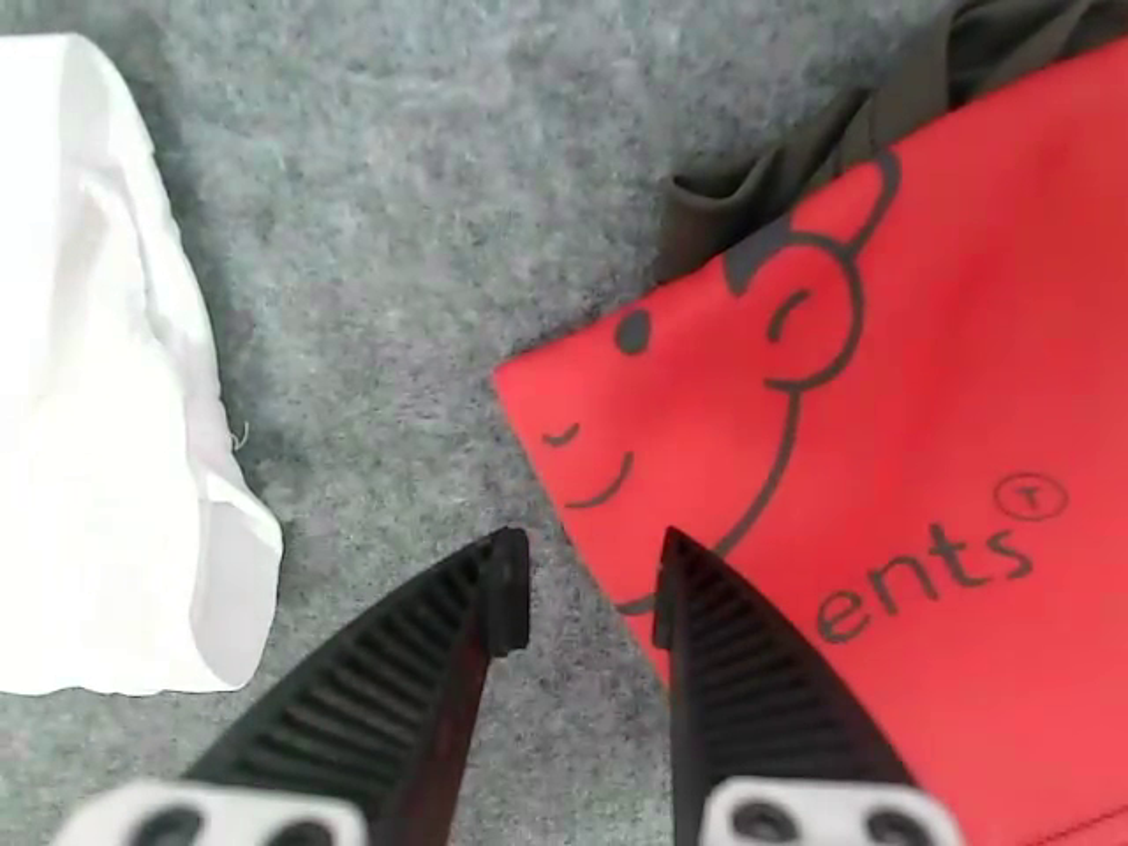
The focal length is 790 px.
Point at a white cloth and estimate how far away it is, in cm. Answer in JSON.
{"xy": [143, 550], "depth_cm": 16.2}
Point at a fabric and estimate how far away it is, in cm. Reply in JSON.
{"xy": [875, 406], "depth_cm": 14.5}
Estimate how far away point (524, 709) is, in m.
0.201
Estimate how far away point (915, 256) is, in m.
0.134
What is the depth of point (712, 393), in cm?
14.7
